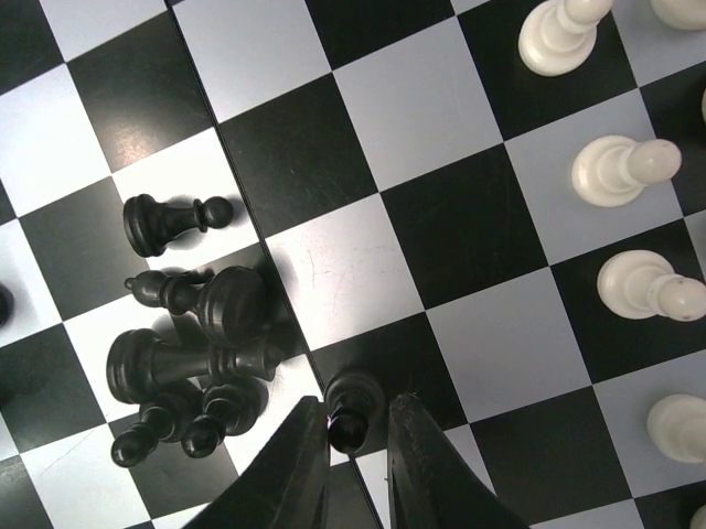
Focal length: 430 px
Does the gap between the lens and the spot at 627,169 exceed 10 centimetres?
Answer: no
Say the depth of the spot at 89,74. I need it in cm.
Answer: 11.2 centimetres
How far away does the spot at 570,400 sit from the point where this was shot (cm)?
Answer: 10.6 centimetres
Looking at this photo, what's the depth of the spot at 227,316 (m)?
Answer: 0.098 metres
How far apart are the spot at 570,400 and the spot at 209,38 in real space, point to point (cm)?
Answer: 12.7 centimetres
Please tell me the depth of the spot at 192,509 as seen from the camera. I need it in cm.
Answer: 12.3 centimetres
